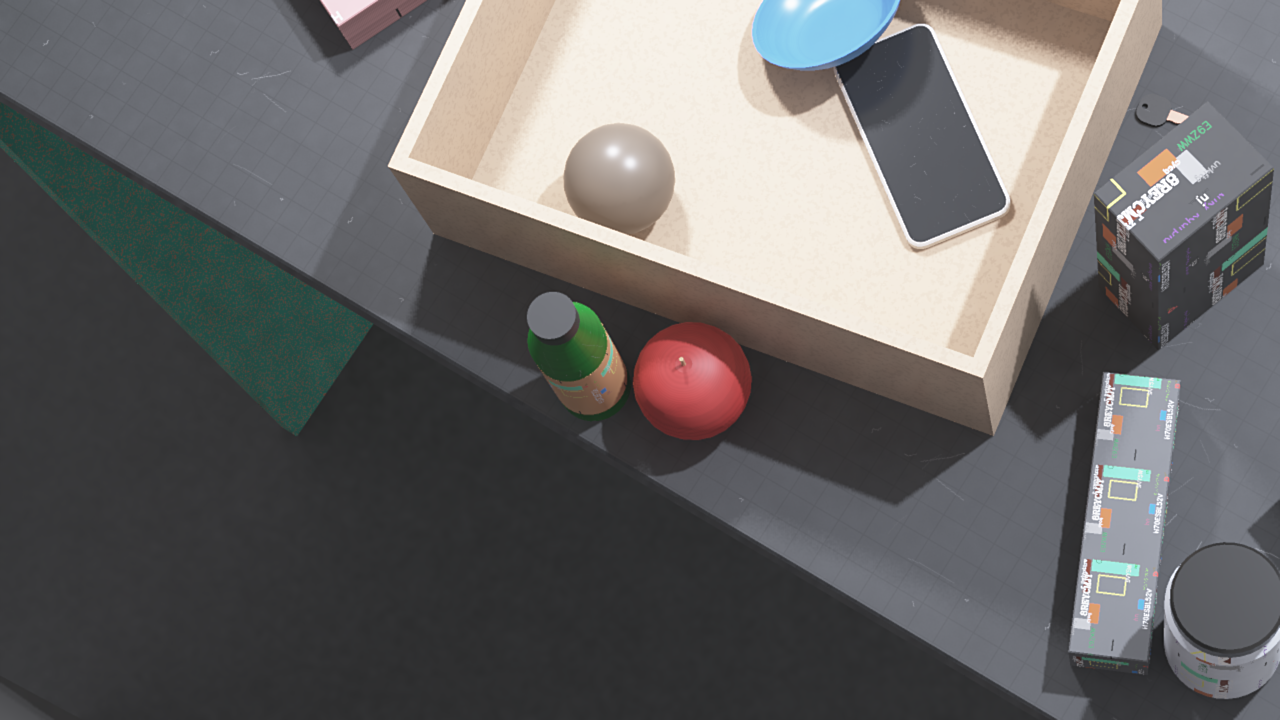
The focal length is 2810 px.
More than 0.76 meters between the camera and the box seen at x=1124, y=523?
yes
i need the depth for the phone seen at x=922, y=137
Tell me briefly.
Around 1.83 meters.
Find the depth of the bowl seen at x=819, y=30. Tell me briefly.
I'd say 1.87 meters.
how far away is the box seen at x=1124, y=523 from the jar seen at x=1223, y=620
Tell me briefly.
About 0.13 meters.
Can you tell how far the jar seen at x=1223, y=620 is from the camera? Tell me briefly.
1.59 meters or so.
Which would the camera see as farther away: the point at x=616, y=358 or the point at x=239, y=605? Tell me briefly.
The point at x=239, y=605, it's more distant.
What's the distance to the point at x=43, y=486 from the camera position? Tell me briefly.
It's 2.86 meters away.
